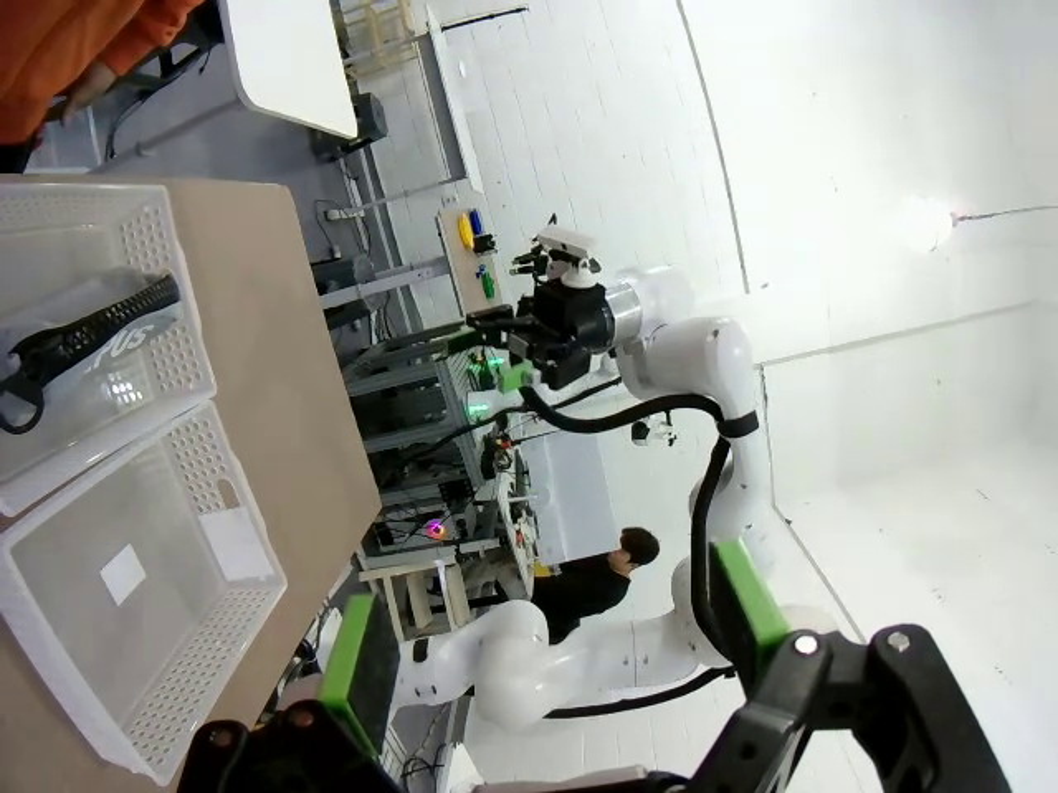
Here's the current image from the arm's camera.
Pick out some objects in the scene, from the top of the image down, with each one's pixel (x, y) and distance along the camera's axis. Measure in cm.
- white table: [285, 55], 94.3 cm
- white plastic basket: [53, 238], 39.2 cm
- white table: [457, 263], 226.3 cm
- black strap in plastic bag: [43, 356], 30.5 cm
- white table: [571, 504], 249.3 cm
- white table: [521, 536], 262.2 cm
- white plastic basket: [138, 588], 43.8 cm

